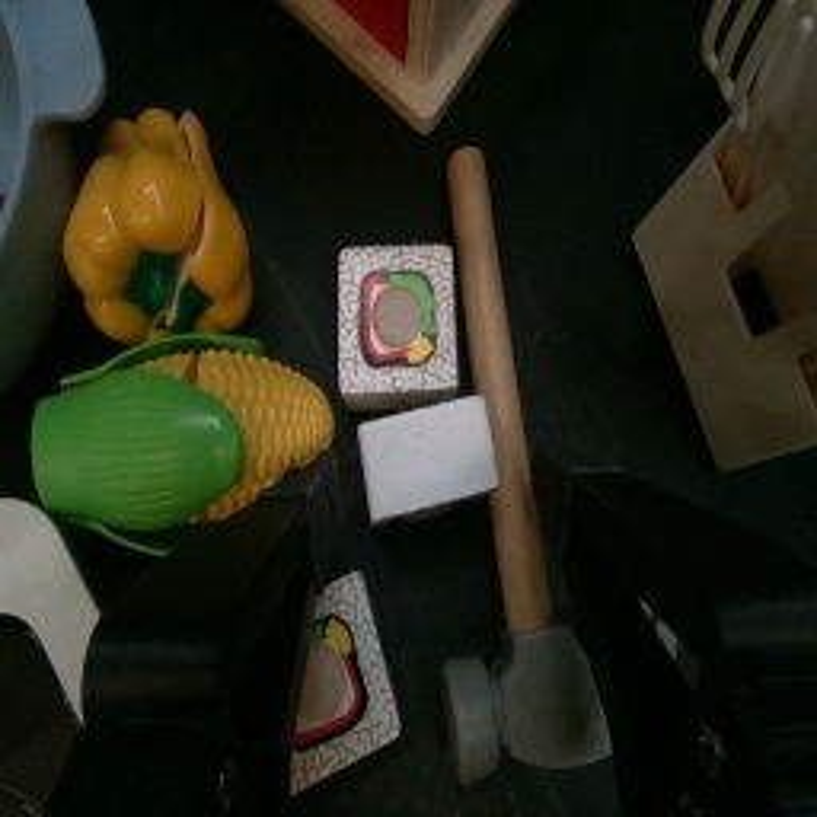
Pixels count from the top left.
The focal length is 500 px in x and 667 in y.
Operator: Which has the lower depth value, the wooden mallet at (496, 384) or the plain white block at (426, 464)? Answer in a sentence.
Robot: The wooden mallet at (496, 384) and the plain white block at (426, 464) differ in depth, and the closer of them is the plain white block.
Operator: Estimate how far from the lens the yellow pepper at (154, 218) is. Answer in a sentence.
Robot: Measured from the camera, the yellow pepper at (154, 218) is 13.8 centimetres away.
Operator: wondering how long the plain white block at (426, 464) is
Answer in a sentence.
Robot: From one end to the other, the plain white block at (426, 464) is roughly 3.6 centimetres.
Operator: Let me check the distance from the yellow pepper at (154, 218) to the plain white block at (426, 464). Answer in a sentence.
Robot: In the real scene, the yellow pepper at (154, 218) and the plain white block at (426, 464) are separated by 9.1 centimetres, point to point.
